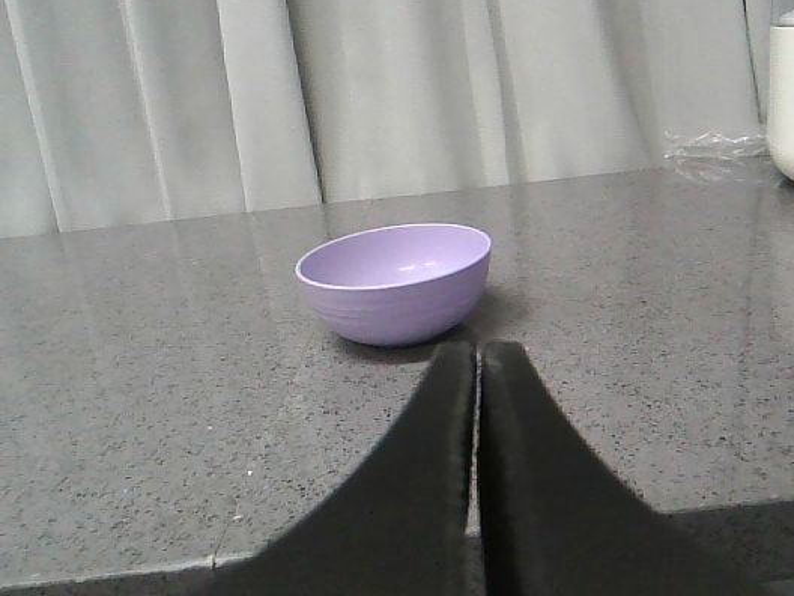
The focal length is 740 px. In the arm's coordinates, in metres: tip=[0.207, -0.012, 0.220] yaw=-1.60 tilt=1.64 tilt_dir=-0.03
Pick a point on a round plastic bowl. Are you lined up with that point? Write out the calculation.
Round plastic bowl: at (396, 288)
Spot straight below the gripper: below the image
Offset right in the image ~ -0.055 m
Offset up in the image ~ 0.309 m
Image right, in the arm's axes = (cos(yaw), sin(yaw)) = (cos(-1.60), sin(-1.60)) = (-0.029, -1.000)
Image up, in the arm's axes = (-sin(yaw), cos(yaw)) = (1.000, -0.029)
Move = offset right * image right + offset up * image up = -0.055 * (-0.029, -1.000) + 0.309 * (1.000, -0.029) = (0.311, 0.046) m
New position = tip + move = (0.207, -0.012) + (0.311, 0.046) = (0.518, 0.034) m
Distance to move = sqrt(0.311**2 + 0.046**2) = 0.314 m
Lined up (within 0.02 m)? 0.314 >= 0.02, so no
